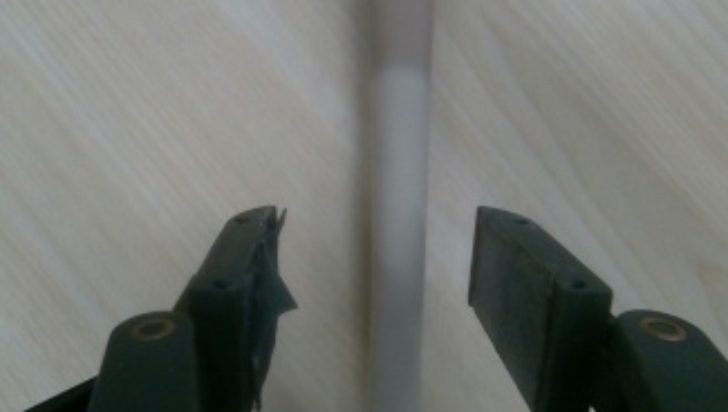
lens-to-spot at (305, 209) distance	14.1 centimetres
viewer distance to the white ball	not in the image
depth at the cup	no cup in view
